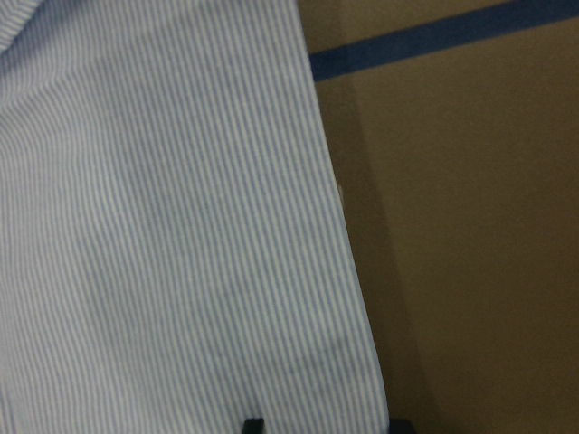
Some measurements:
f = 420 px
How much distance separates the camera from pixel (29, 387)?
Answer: Roughly 0.181m.
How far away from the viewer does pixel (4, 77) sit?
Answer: It's roughly 0.171m from the lens.
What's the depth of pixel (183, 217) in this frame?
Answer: 0.160m or so.
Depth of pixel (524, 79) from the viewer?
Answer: Its depth is about 0.138m.
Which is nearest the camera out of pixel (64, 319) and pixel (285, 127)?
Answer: pixel (285, 127)
